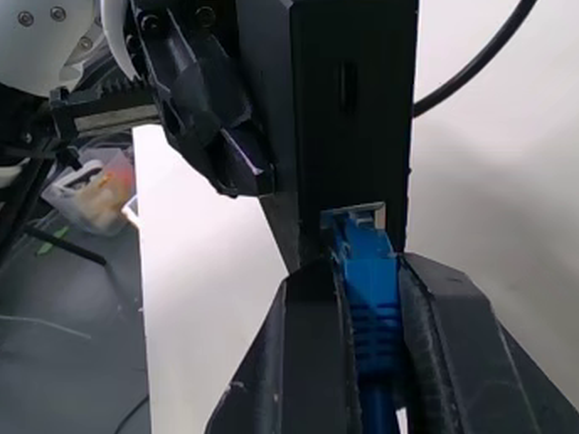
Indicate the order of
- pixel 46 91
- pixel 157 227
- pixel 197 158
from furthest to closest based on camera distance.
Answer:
pixel 157 227 → pixel 46 91 → pixel 197 158

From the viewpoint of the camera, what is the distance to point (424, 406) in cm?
6.9

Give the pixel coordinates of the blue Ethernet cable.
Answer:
(369,295)

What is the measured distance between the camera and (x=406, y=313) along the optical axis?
0.269 feet

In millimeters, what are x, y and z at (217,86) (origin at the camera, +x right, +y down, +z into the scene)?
(-14, -25, 128)

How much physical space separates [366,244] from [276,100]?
0.028 metres

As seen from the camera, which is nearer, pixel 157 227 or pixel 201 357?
pixel 201 357

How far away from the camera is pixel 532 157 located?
287 millimetres

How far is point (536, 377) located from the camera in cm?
6.7

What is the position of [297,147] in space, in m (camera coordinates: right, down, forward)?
(0.001, -0.011, 0.102)

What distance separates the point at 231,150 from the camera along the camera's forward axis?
12.3cm

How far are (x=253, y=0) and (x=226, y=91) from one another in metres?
0.021

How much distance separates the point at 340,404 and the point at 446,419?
0.010 meters

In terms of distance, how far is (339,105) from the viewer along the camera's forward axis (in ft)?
0.325

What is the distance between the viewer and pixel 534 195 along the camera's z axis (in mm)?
270

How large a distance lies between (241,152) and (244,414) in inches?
2.41

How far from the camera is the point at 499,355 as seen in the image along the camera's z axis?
6.8 cm

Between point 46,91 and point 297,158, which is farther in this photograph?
point 46,91
